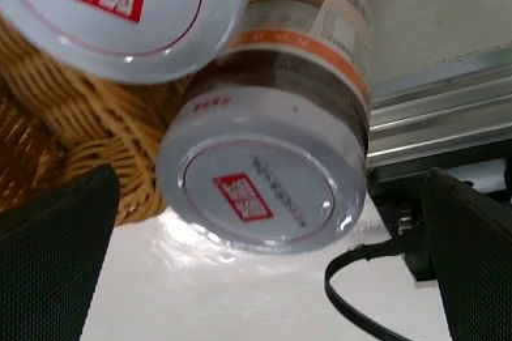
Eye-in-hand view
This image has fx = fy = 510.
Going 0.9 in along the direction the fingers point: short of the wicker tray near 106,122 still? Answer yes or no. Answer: Yes
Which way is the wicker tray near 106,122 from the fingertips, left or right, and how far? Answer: 6.2 cm to the left
